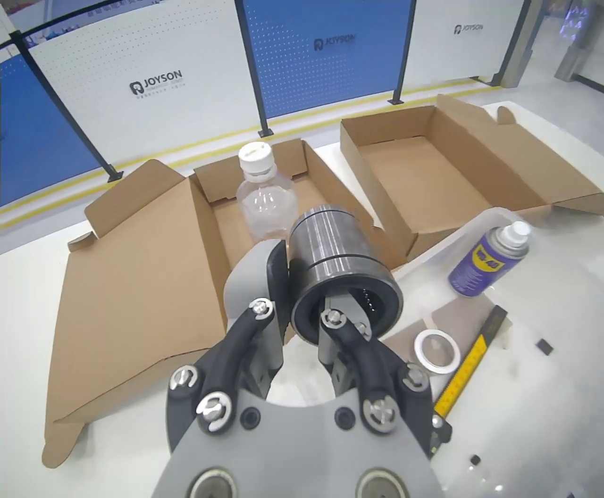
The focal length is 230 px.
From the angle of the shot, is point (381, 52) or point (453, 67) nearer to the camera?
point (381, 52)

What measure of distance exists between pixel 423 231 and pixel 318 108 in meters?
2.345

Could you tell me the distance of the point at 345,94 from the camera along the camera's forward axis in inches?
83.36

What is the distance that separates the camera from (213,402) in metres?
0.061

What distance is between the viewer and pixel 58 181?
1866mm

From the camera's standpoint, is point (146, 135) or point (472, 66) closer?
point (146, 135)

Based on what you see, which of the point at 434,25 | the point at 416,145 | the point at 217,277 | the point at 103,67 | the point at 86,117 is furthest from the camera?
the point at 434,25

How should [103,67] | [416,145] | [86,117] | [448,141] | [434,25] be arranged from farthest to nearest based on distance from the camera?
[434,25], [86,117], [103,67], [416,145], [448,141]

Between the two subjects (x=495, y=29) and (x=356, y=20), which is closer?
(x=356, y=20)

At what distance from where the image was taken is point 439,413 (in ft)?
0.707

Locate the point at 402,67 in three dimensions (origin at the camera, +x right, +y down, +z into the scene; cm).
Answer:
(100.3, -180.9, 203.2)

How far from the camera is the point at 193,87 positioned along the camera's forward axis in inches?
67.14

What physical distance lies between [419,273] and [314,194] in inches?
8.86

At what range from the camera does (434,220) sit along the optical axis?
14.44 inches

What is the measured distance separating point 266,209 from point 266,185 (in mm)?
25

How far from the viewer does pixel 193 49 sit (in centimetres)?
153.4

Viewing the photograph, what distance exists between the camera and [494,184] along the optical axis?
363mm

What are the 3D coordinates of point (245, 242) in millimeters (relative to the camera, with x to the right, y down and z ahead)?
(-85, -26, 375)

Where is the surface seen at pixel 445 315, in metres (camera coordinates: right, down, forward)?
(0.190, 0.073, 0.282)

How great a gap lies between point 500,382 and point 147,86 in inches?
94.36

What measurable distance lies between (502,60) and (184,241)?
3.739 meters

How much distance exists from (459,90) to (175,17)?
2662mm

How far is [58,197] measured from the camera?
187.9cm
